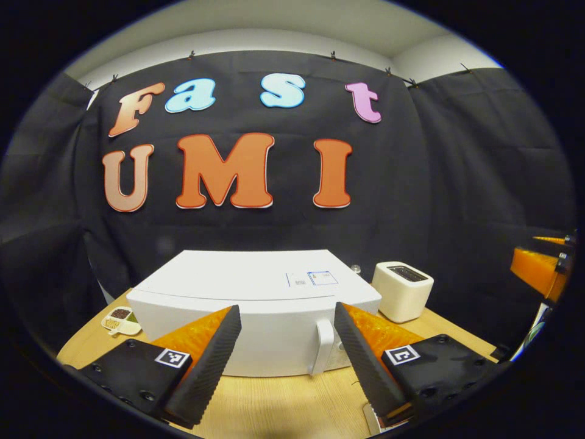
1. Can you tell me whether pixel column 346, row 81 or the small sticker at column 315, row 277 is closer to the camera?
the small sticker at column 315, row 277
2. Can you tell me whether pixel column 343, row 358 or pixel column 357, row 352 is closer to the camera?
pixel column 357, row 352
3. Can you tell me whether pixel column 368, row 294 or pixel column 141, row 197 is closer to the camera?
pixel column 368, row 294
4. Can you tell me whether the microwave oven at column 251, row 305 or pixel column 395, row 170 is closer to the camera?
the microwave oven at column 251, row 305
5. Please tell me the depth of pixel column 389, row 194 as seen from the camera.
about 77.7 centimeters
6. Based on this photo, what's the distance between the microwave oven at column 251, row 305 and the small sticker at column 315, row 277?
about 13.4 centimeters
7. Give me the direct distance from pixel column 141, row 197 to pixel column 343, row 358.
about 89.3 centimeters
